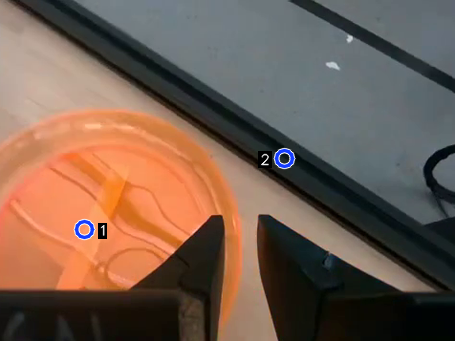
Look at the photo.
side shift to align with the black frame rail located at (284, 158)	Right by 1.3 inches
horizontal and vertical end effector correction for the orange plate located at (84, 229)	Left by 3.2 inches and down by 1.4 inches
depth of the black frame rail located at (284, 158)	7.2 inches
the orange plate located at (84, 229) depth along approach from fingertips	2.2 inches
